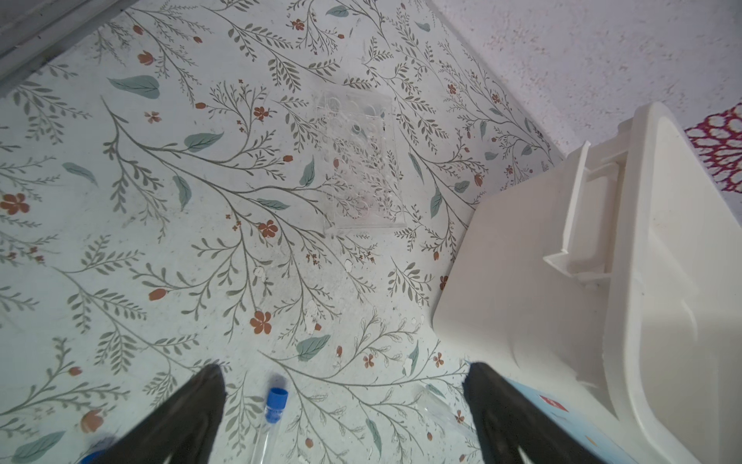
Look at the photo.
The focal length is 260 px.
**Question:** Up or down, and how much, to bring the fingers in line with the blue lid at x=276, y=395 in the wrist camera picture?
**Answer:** Down 11.4 centimeters

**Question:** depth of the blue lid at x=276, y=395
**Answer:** 20.6 centimeters

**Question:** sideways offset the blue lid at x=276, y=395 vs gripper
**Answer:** Left 5.5 centimeters

